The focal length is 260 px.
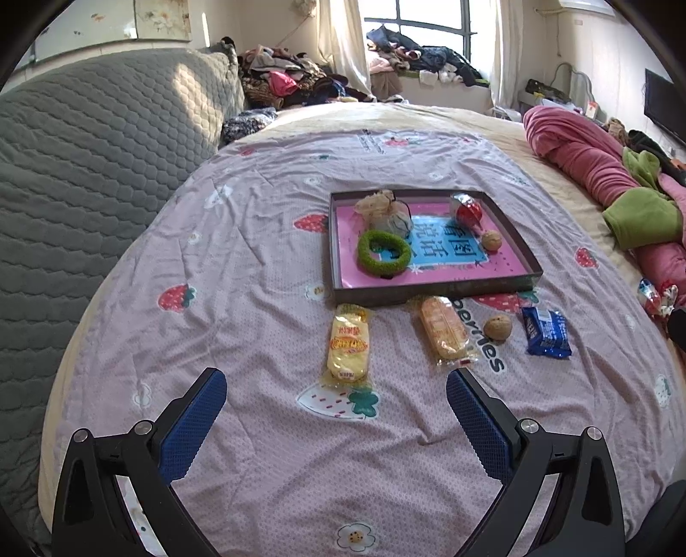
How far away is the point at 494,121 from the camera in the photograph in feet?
3.609

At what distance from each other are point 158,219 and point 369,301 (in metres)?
0.510

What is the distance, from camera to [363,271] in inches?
14.03

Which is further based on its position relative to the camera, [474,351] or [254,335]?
[254,335]

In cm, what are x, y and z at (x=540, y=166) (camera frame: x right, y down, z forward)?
(70.1, -44.3, 64.1)

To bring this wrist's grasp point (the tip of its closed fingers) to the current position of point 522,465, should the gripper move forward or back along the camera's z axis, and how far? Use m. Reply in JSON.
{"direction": "back", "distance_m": 0.084}

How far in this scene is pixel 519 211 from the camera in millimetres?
444

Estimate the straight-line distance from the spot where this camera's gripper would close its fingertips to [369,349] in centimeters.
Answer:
15.4

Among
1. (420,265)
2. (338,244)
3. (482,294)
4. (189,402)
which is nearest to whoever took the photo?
(189,402)

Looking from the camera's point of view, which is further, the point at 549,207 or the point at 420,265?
the point at 549,207

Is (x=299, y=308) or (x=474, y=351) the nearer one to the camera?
(x=474, y=351)

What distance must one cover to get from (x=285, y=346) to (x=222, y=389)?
0.576ft

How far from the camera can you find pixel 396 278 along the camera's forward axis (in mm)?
346

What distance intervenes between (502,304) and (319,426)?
27.2cm

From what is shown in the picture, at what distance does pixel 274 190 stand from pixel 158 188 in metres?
0.401

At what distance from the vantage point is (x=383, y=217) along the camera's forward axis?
0.385m

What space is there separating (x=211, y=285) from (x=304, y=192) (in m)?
0.269

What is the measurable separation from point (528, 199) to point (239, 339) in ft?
2.112

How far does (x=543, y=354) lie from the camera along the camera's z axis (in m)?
0.237

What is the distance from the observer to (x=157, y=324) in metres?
0.303

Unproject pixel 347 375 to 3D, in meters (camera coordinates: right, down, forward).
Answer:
(0.008, 0.074, 0.234)

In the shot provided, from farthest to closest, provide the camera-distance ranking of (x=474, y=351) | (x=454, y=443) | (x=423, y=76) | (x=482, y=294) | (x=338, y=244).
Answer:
(x=423, y=76)
(x=338, y=244)
(x=482, y=294)
(x=474, y=351)
(x=454, y=443)

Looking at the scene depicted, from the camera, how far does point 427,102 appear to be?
6.936 feet

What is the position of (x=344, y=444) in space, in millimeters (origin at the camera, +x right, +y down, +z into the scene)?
(5, 134, 208)

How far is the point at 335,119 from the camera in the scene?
1.004m

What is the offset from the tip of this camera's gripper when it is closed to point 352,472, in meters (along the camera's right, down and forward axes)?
(0.012, 0.119, 0.060)

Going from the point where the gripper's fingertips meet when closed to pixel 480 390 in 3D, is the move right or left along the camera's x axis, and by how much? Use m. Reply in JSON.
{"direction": "right", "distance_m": 0.055}
